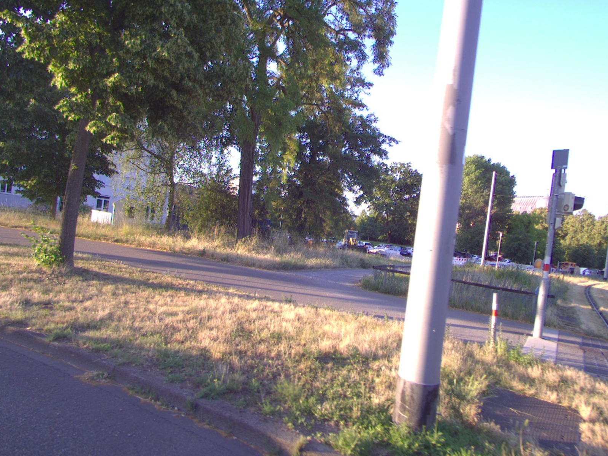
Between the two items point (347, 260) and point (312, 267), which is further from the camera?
point (347, 260)

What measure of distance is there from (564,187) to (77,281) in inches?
394

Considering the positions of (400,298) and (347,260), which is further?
(347,260)

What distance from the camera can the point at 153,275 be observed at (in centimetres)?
964

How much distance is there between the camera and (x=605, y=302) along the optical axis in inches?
728

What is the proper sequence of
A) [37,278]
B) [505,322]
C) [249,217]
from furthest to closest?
[249,217]
[505,322]
[37,278]

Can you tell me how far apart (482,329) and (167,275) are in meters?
7.76

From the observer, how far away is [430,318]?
836 centimetres

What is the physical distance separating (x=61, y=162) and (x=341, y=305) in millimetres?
16786

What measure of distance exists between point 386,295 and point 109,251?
960cm

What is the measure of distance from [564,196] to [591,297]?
17.7m

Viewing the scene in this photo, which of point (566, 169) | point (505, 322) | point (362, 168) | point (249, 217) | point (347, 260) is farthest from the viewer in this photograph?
point (362, 168)

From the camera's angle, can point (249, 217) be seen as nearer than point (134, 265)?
No

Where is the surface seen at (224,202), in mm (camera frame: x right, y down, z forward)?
(-5413, -1680, 25865)

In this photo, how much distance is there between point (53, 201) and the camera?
19592 millimetres

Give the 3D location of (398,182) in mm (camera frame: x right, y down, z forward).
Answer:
(16786, -7670, 65739)

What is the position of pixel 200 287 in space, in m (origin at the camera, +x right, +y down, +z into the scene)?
(-2.35, 1.30, 8.60)

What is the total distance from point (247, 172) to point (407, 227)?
177ft

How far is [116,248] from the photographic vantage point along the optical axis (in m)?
14.5

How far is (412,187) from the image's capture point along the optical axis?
70.2 meters

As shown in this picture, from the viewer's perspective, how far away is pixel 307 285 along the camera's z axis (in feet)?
36.8

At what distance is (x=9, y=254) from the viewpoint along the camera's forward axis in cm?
1010

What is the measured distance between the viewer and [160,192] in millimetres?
26460
